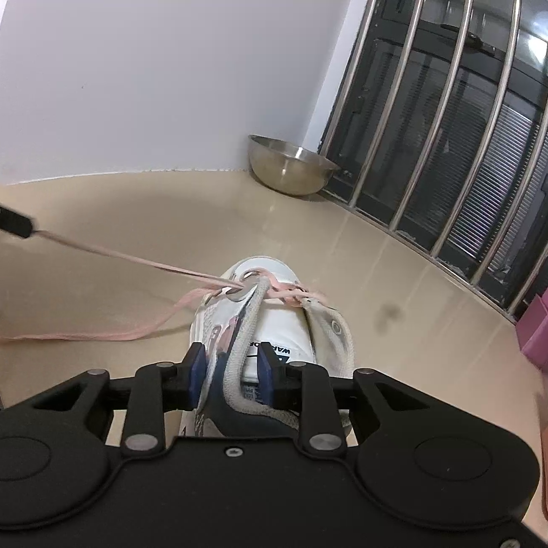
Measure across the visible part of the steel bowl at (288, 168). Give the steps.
Physical size ≈ 18.7 cm
Opposite edges: (248, 153), (326, 183)
Apparent size = sqrt((326 - 248)^2 + (183 - 153)^2) = 84 px
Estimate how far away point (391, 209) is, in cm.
68.8
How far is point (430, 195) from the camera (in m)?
0.61
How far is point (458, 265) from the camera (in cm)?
60.3
